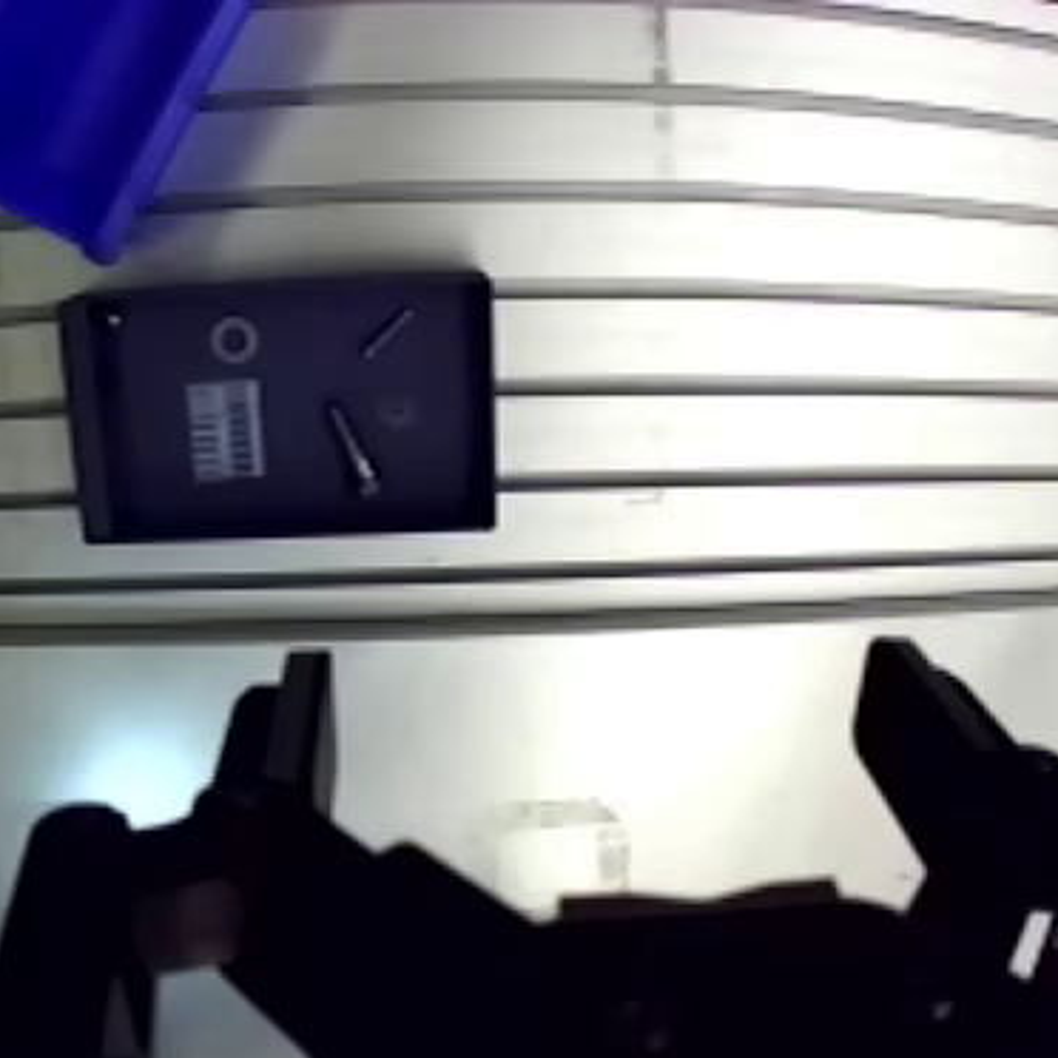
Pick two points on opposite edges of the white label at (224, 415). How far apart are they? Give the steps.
Physical size ≈ 5.1 cm
Opposite edges: (222, 381), (229, 480)
Size in pixels = √((229 − 222)² + (480 − 381)²) = 99 px
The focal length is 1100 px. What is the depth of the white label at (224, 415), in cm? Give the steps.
Distance = focal length × physical size / size in pixels = 1100 × 5.1 / 99 = 56.7 cm
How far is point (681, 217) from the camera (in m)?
0.517
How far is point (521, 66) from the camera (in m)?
0.491
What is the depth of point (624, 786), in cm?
61.8
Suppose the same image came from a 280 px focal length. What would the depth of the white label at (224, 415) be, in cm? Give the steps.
Distance = focal length × physical size / size in pixels = 280 × 5.1 / 99 = 14.4 cm
